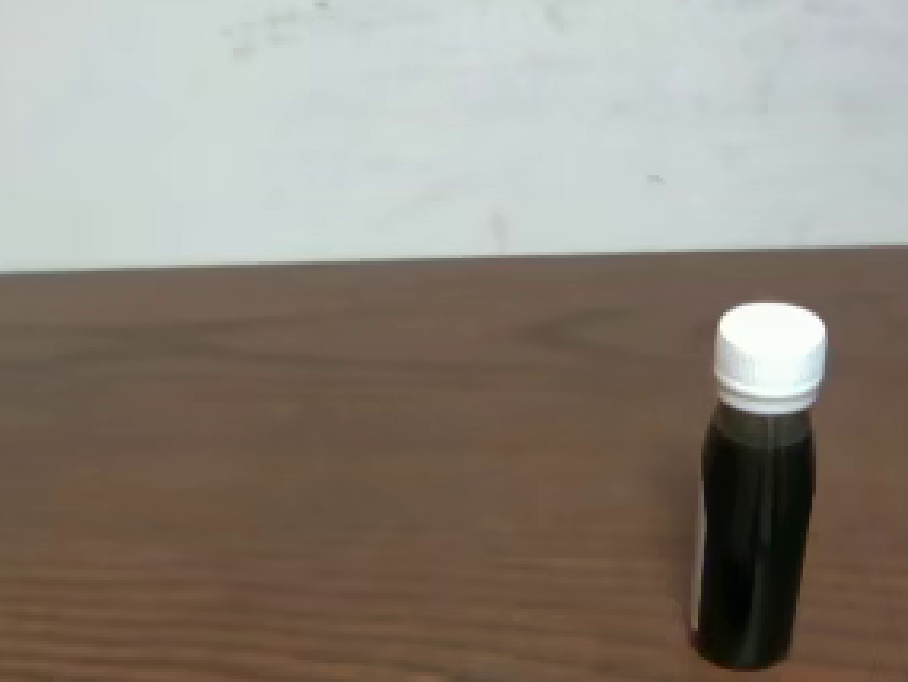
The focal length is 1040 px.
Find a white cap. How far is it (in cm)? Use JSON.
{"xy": [769, 336], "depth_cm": 27.4}
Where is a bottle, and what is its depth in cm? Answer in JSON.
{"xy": [756, 447], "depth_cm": 28.9}
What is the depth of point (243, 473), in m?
0.44
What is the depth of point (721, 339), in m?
0.28
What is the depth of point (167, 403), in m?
0.49
